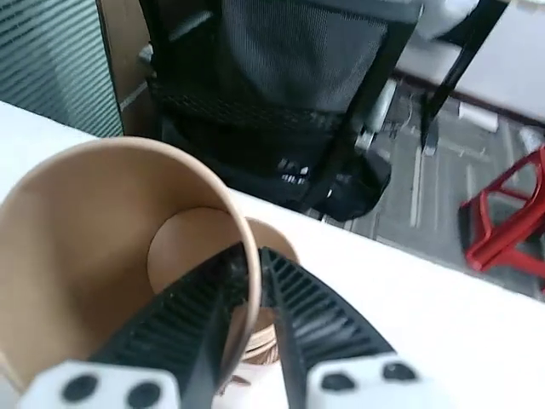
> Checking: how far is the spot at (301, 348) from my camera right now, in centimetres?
9.0
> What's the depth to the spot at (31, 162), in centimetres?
48.0
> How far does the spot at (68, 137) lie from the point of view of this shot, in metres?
0.514
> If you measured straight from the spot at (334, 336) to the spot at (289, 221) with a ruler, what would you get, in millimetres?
374
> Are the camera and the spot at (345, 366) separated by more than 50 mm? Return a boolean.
true
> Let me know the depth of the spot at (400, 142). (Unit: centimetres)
192.4
